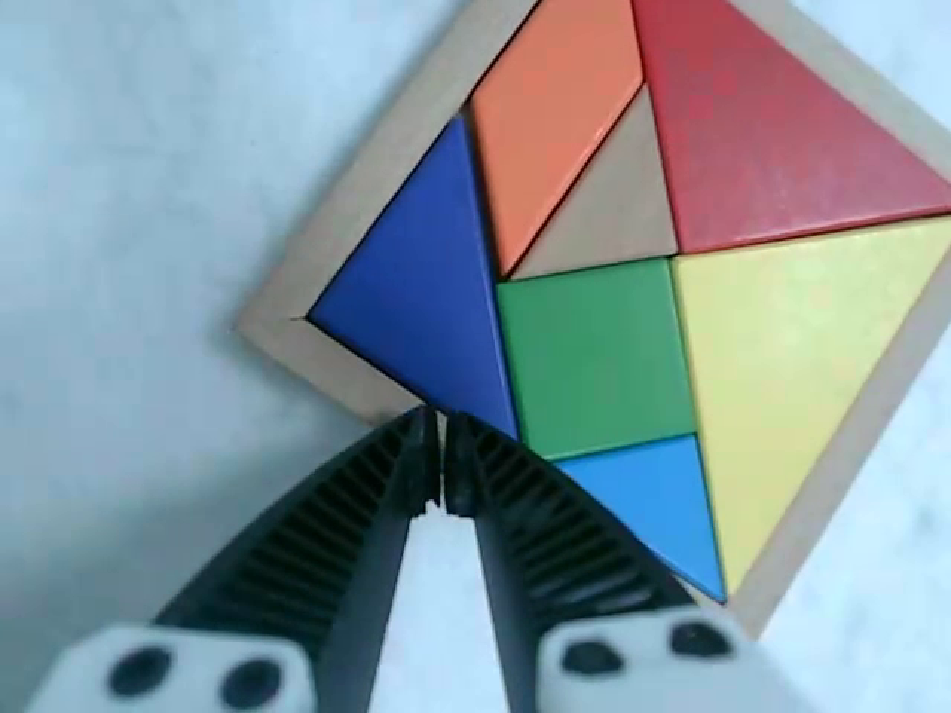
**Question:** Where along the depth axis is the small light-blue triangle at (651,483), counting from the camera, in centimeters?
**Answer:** 13.1 centimeters.

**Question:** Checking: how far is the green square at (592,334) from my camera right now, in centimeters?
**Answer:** 13.1 centimeters.

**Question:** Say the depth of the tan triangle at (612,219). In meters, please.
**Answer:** 0.130 meters.

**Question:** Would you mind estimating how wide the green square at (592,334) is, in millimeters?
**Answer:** 35 millimeters.

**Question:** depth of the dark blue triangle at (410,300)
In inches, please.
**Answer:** 5.0 inches.

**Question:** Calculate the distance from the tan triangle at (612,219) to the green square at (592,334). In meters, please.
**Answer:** 0.023 meters.

